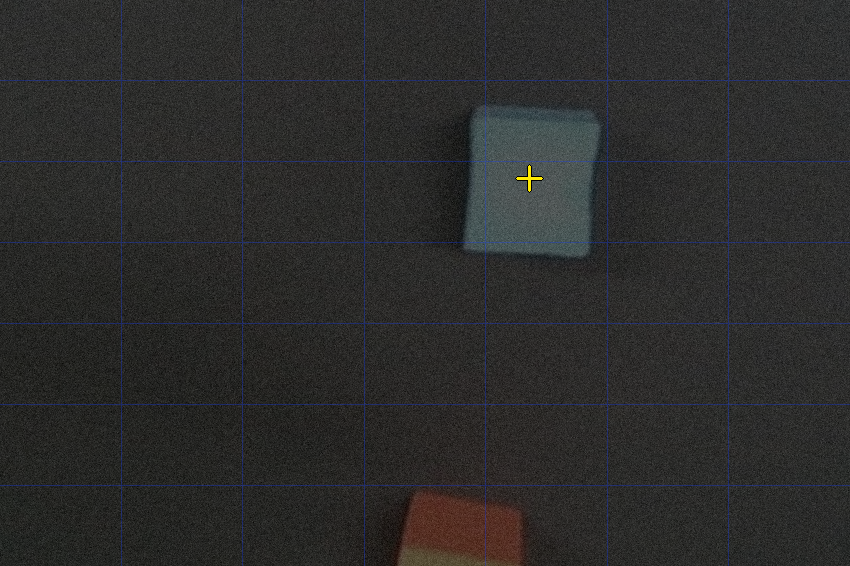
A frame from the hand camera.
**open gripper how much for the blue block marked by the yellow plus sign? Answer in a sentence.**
The breadth of the blue block marked by the yellow plus sign is about 0.060 m.

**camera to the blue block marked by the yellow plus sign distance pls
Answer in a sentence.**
Measured from the camera, the blue block marked by the yellow plus sign is 0.494 m away.

